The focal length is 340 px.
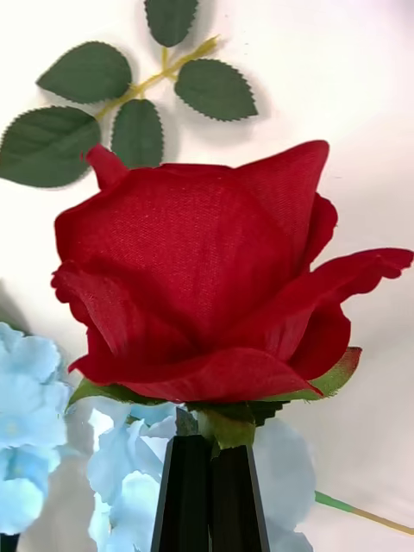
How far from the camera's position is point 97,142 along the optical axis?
19.3 centimetres

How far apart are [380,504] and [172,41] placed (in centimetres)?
30.6

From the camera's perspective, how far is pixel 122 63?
17.8 cm

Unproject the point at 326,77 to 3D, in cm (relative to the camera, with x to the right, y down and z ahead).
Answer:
(6.2, -10.1, 16.9)

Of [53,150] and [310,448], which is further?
[310,448]

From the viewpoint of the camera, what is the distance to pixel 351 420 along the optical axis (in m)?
0.212

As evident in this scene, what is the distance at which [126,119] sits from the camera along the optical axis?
7.29 inches

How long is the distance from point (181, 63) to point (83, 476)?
0.291 m

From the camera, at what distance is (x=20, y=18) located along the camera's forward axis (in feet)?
0.612

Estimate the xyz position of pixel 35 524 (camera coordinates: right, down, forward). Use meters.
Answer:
(-0.141, 0.209, 0.283)

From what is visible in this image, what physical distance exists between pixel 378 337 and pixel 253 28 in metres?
0.181

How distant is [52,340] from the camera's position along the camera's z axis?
0.773 feet

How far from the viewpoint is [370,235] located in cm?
18.4

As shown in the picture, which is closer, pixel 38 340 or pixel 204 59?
pixel 204 59

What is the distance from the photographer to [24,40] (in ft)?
0.620

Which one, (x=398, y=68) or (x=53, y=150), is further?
(x=53, y=150)

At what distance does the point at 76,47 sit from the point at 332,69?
0.444 ft
